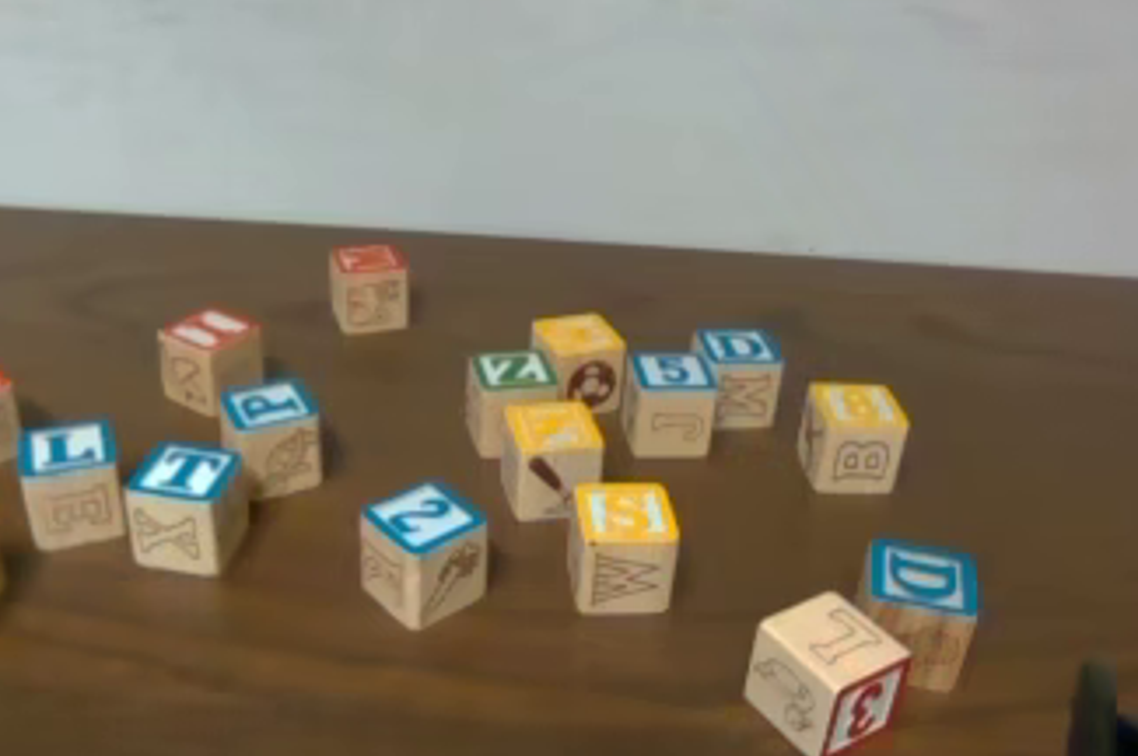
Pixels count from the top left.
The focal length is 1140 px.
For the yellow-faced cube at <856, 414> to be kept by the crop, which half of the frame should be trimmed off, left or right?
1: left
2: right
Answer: 1: left
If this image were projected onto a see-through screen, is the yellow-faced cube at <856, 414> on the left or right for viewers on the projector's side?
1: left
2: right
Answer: 2: right
